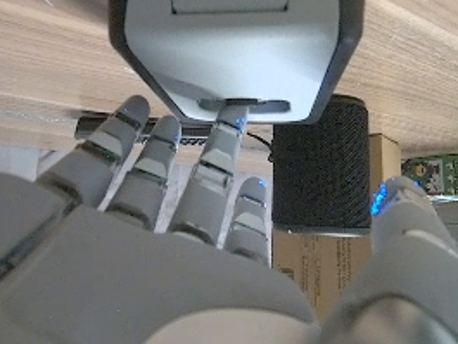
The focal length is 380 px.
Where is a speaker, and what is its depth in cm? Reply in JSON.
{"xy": [320, 149], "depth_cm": 30.1}
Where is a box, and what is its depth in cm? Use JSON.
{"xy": [455, 175], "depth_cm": 53.6}
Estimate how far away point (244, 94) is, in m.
0.173
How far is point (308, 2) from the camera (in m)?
0.117
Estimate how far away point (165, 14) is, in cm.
12.4
